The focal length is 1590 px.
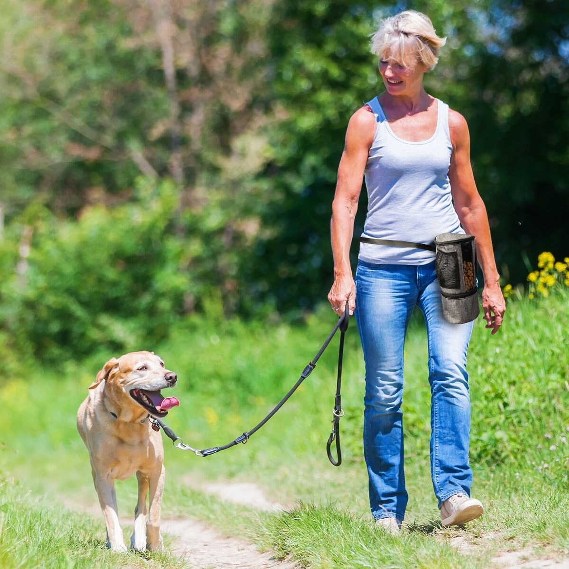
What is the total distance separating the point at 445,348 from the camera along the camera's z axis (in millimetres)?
7437

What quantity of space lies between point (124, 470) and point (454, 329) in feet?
6.20

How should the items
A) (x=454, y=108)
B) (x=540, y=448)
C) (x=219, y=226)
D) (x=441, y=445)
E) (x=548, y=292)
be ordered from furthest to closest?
(x=219, y=226), (x=454, y=108), (x=548, y=292), (x=540, y=448), (x=441, y=445)

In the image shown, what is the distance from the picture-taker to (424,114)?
7.59 meters

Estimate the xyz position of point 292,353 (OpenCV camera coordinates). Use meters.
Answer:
(0.11, 0.92, 21.14)

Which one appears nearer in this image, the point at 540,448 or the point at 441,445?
the point at 441,445

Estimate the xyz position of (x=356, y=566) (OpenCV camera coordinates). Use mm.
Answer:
(291, 1134, 6402)

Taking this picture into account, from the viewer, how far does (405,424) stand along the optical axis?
1184 centimetres

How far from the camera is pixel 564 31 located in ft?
72.7

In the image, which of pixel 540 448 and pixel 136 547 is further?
pixel 540 448

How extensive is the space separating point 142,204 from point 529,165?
9.36 metres

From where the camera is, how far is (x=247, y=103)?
33.1 meters

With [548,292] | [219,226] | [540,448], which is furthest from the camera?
[219,226]

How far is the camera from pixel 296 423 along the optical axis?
50.9ft

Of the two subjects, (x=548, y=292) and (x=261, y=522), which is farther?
(x=548, y=292)

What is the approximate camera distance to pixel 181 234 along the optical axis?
30672 millimetres

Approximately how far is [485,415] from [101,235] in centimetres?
1690

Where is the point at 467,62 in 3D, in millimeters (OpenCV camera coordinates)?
(2879, -3490, 25000)

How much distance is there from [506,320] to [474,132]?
12093 mm

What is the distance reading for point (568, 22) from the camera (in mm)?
21812

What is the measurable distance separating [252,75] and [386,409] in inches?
988

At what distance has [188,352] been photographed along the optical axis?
23125 mm

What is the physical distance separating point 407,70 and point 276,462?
7.10m
